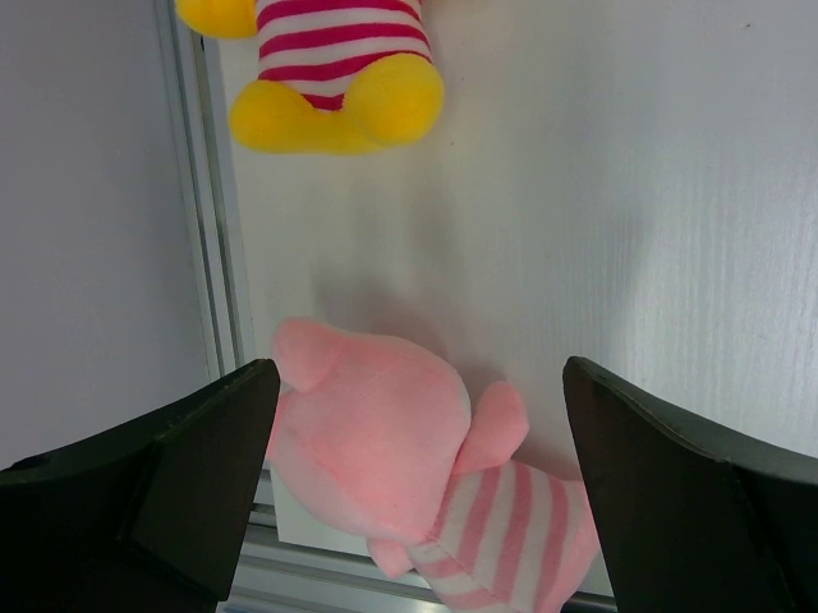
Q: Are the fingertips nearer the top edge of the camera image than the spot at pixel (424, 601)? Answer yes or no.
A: Yes.
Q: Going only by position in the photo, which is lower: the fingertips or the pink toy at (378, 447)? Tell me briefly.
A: In the photo, the pink toy at (378, 447) appears lower than the fingertips.
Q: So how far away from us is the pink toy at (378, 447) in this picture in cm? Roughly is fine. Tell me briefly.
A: The pink toy at (378, 447) sits 22 cm from the camera.
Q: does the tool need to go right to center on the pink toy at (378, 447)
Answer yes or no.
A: No
